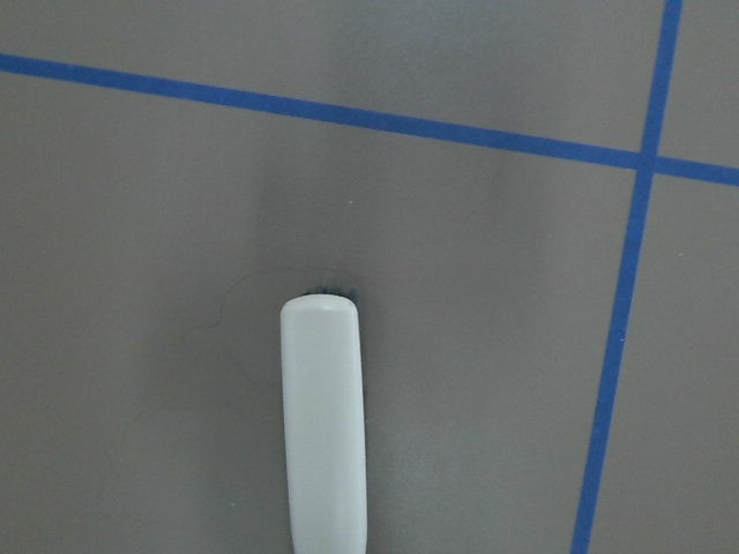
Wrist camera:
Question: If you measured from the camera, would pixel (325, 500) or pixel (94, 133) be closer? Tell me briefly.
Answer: Pixel (325, 500), I think.

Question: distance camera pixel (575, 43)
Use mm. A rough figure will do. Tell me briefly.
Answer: I'd estimate 299 millimeters.

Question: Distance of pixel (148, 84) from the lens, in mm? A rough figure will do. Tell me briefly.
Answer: It's about 303 millimeters away.

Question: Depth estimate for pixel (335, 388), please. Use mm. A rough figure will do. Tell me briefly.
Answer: Approximately 261 millimeters.

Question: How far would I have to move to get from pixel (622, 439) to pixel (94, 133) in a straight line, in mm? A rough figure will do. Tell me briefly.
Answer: roughly 352 millimeters

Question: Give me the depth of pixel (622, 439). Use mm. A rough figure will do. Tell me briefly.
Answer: Close to 309 millimeters.

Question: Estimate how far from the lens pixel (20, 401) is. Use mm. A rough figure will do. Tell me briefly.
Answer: Pixel (20, 401) sits about 313 millimeters away.

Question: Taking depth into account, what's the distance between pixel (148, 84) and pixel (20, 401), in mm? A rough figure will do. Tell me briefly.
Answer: My estimate is 199 millimeters.

